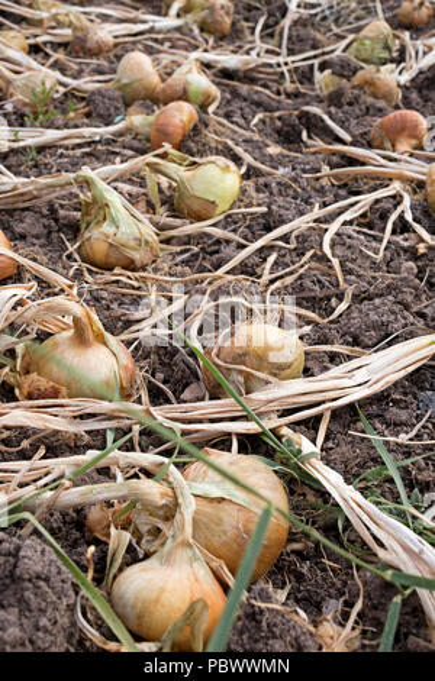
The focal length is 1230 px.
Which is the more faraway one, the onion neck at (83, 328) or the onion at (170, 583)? The onion neck
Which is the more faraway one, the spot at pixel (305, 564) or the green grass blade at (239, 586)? The spot at pixel (305, 564)
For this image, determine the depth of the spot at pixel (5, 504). 81.4 cm
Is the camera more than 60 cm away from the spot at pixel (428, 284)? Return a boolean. True
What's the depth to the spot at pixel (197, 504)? 82.0 cm
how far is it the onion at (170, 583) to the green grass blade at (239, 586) 8.6 cm
